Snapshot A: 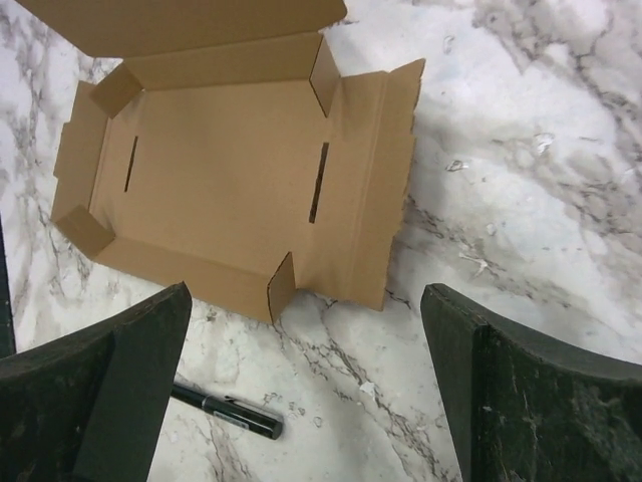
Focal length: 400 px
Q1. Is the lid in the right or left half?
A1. Left.

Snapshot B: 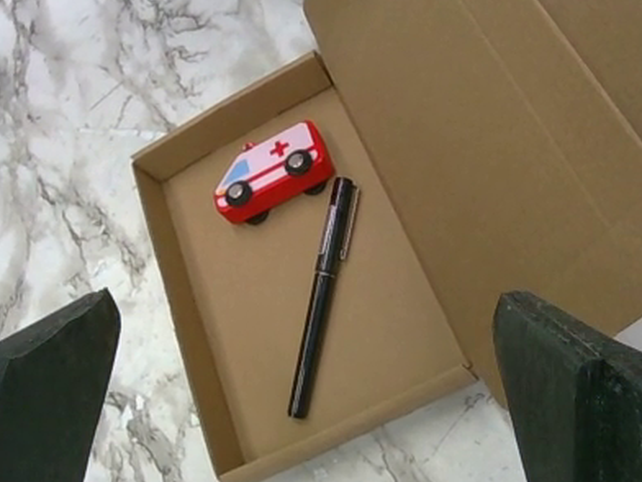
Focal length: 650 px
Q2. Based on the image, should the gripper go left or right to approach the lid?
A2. Right.

